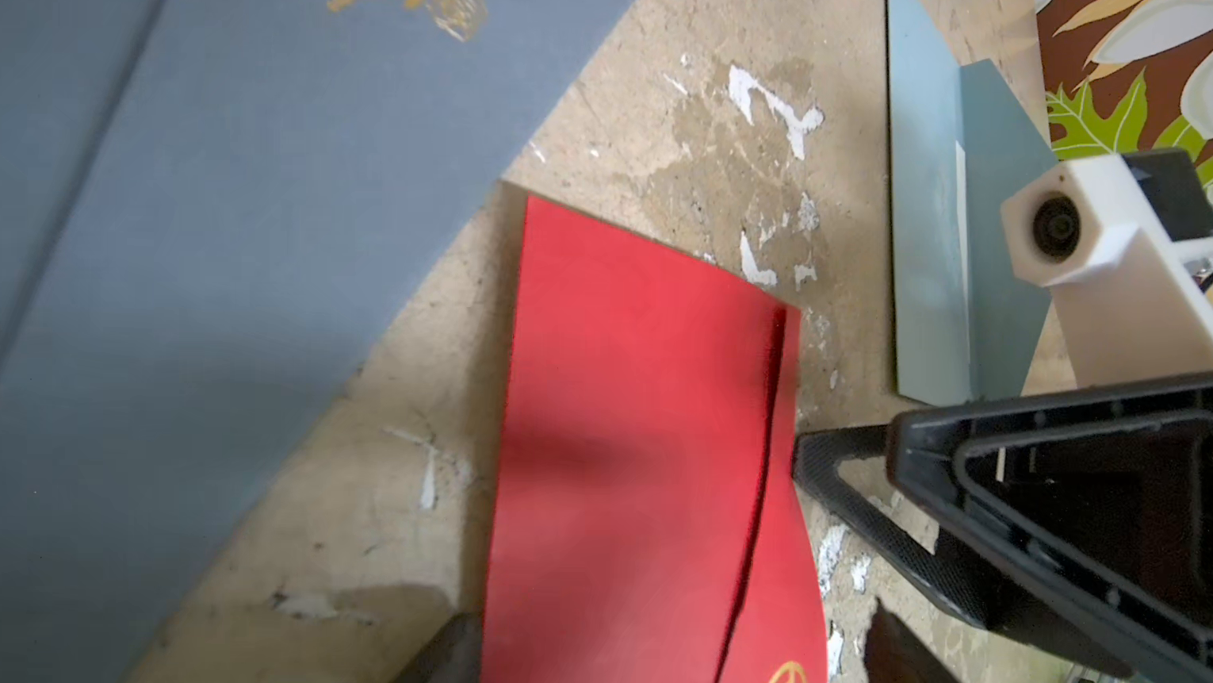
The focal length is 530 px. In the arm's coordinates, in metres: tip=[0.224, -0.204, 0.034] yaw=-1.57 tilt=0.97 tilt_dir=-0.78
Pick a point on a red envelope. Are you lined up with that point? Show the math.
Red envelope: at (652, 584)
Spot straight below the gripper: (598, 612)
Gap right in the image: about 0.015 m
Gap up in the image: about 0.003 m
Image right, in the arm's axes = (cos(yaw), sin(yaw)) = (cos(-1.57), sin(-1.57)) = (0.001, -1.000)
Image up, in the arm's axes = (-sin(yaw), cos(yaw)) = (1.000, 0.001)
Move = gap right * image right + gap up * image up = 0.015 * (0.001, -1.000) + 0.003 * (1.000, 0.001) = (0.003, -0.015) m
Goal = tip + move = (0.224, -0.204) + (0.003, -0.015) = (0.227, -0.219) m
Length of the move = sqrt(0.003^2 + (-0.015)^2) = 0.015 m
Lined up (within 0.02 m)? 0.015 < 0.02, so yes
